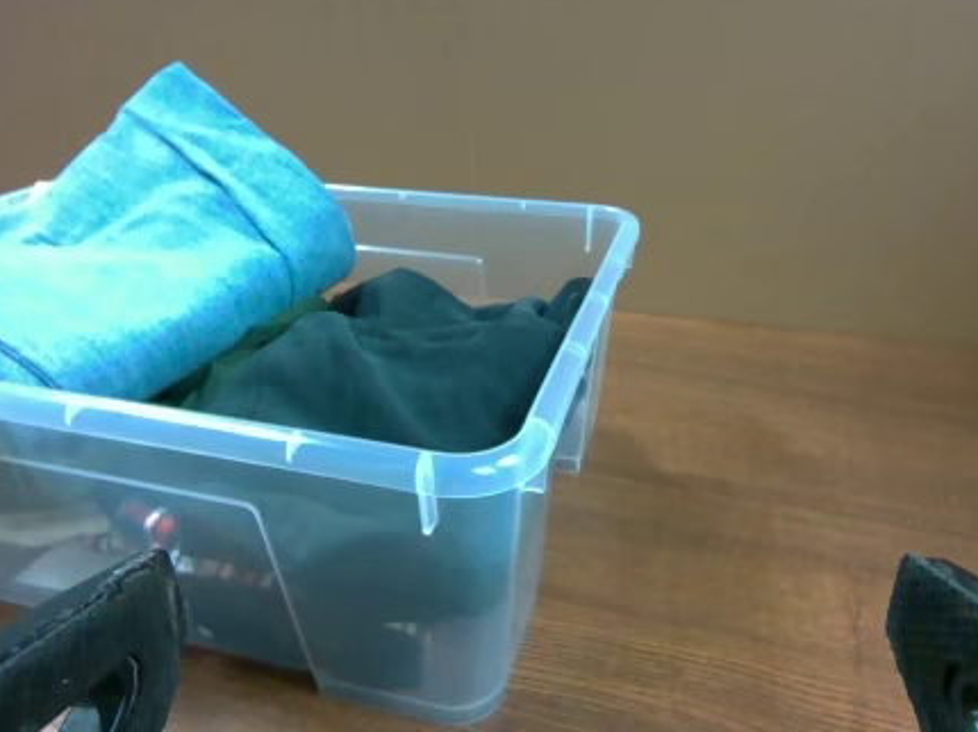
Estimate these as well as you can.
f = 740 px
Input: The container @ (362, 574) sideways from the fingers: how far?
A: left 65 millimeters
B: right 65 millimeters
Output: A
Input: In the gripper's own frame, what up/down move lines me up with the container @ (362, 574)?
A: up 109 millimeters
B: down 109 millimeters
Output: B
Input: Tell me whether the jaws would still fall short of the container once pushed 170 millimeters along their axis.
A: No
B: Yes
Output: A
